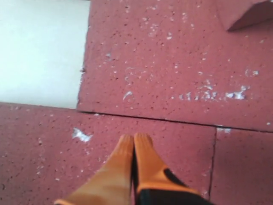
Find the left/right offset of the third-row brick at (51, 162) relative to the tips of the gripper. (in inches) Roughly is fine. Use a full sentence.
Measured left/right from the fingertips, the third-row brick at (51, 162) sits 3 inches left.
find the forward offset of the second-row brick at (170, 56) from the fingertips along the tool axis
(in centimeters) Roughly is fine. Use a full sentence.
The along-axis distance from the fingertips to the second-row brick at (170, 56) works out to 9 centimeters.
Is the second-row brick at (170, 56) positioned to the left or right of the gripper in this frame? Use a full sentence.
From the hand's current position, the second-row brick at (170, 56) is to the right.
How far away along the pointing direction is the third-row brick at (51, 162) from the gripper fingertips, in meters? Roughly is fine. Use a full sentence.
Projected onto the approach axis, the distance from the fingertips to the third-row brick at (51, 162) comes to 0.05 meters.
